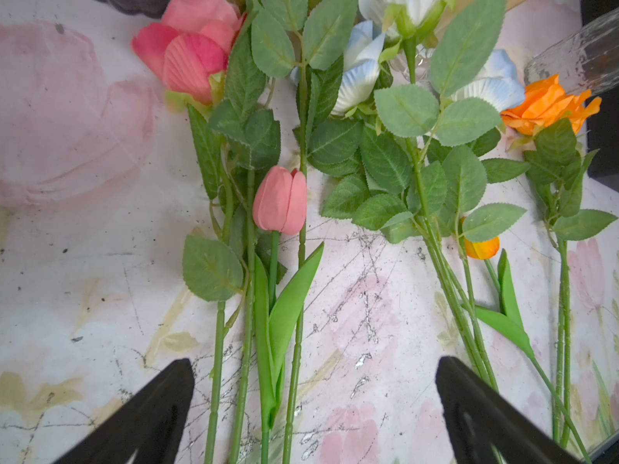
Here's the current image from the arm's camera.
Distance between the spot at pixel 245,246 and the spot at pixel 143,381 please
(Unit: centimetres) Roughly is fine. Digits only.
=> 10
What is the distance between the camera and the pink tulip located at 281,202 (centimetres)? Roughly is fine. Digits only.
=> 17
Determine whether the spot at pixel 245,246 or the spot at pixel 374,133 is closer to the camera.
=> spot at pixel 245,246
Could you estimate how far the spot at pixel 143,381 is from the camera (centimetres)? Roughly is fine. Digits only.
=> 17
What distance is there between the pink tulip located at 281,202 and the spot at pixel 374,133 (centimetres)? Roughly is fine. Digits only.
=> 11
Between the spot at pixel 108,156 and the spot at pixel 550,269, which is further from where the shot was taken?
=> spot at pixel 550,269
